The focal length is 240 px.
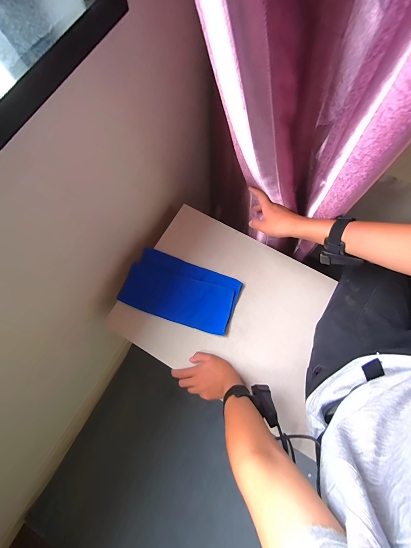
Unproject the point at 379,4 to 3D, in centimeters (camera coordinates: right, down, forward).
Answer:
(13.6, -21.0, 18.1)

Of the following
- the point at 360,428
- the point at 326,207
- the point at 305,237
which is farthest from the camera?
the point at 305,237

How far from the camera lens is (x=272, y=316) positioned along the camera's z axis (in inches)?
23.86

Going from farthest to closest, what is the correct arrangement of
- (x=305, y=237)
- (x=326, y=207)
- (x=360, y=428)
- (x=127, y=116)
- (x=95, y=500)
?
(x=95, y=500) → (x=127, y=116) → (x=305, y=237) → (x=326, y=207) → (x=360, y=428)

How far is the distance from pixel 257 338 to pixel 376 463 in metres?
0.368

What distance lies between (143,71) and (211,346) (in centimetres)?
59.9

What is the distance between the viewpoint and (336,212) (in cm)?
38.6

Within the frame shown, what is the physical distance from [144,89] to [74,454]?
4.222ft

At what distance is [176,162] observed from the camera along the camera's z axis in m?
0.559

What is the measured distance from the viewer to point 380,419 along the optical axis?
0.882 feet

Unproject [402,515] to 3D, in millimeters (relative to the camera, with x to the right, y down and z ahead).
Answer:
(137, 167, 166)

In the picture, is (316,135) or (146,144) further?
(146,144)

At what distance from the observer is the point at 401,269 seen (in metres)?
0.351

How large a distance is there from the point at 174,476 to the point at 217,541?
0.287 m

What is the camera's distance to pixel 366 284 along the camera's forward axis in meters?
0.518

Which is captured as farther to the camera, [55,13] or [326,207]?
[326,207]

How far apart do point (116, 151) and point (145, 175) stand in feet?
0.255

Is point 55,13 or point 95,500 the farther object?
point 95,500

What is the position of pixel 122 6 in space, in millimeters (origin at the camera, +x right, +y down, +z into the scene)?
(-107, -347, 302)

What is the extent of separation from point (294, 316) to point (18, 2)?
2.311 feet

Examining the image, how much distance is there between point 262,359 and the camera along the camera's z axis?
58.3cm

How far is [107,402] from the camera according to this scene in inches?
44.88

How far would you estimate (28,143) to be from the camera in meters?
0.465
